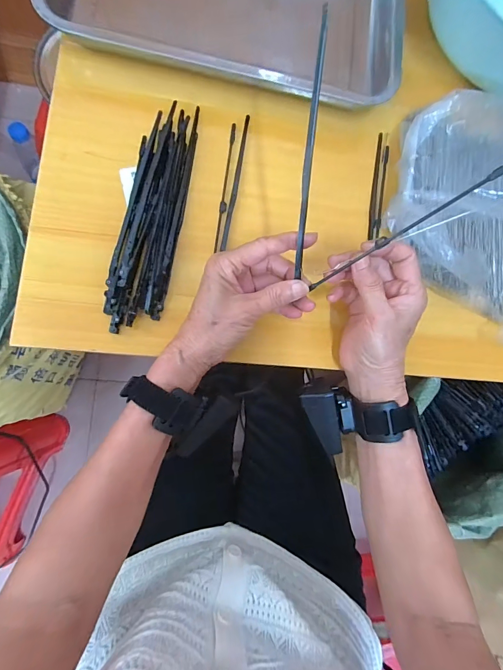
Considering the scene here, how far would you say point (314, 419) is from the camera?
0.33m

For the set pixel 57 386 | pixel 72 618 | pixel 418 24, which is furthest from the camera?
pixel 57 386

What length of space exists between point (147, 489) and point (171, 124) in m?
0.33

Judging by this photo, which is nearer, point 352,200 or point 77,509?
point 77,509

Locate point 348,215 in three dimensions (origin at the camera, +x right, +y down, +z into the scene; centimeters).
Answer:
(10.1, -12.5, 36.2)

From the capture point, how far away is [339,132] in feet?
1.24

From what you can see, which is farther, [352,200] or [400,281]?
[352,200]

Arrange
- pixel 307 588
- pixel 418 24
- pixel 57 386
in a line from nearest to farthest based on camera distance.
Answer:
1. pixel 307 588
2. pixel 418 24
3. pixel 57 386

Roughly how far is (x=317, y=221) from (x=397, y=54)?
18.1 centimetres

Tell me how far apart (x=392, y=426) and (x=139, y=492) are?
212mm

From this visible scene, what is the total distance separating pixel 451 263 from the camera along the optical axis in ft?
1.07

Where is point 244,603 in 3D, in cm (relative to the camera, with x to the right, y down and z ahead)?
(-0.6, 23.8, 31.0)

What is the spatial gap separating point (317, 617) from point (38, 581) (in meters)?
0.25

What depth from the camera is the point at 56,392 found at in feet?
2.19

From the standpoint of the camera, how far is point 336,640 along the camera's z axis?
1.060ft

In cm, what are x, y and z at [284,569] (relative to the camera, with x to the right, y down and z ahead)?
(3.5, 25.2, 37.6)

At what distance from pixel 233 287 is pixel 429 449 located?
0.52m

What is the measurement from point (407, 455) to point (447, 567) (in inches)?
3.57

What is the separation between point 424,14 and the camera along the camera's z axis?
1.298 feet

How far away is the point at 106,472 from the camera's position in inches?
10.09

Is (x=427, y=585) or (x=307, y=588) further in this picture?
(x=307, y=588)

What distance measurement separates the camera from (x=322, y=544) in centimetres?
42.6

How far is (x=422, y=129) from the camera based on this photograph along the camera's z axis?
13.60 inches
